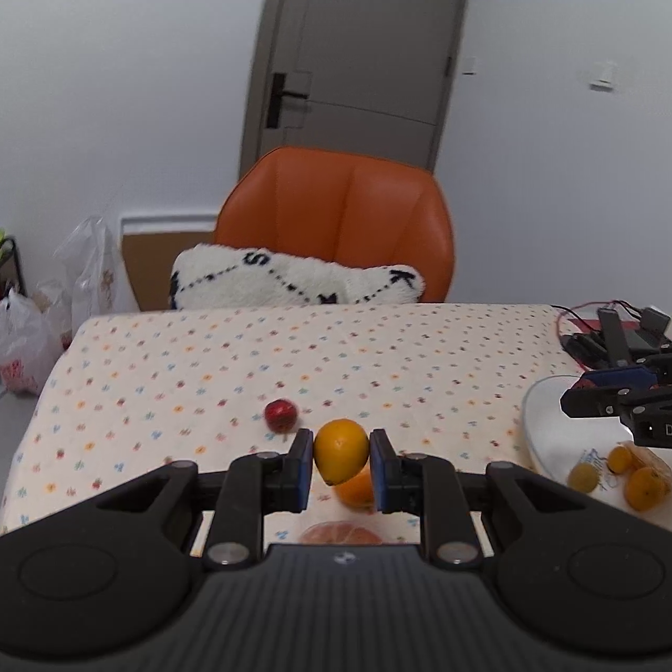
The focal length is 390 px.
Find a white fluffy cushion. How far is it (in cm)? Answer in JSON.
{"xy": [295, 281], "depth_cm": 70.6}
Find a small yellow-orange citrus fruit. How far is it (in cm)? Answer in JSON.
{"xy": [341, 451], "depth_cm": 14.5}
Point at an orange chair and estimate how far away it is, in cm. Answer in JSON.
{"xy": [342, 231], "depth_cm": 80.1}
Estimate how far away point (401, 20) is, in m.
1.237
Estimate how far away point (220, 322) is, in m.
0.416
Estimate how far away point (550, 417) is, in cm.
33.4
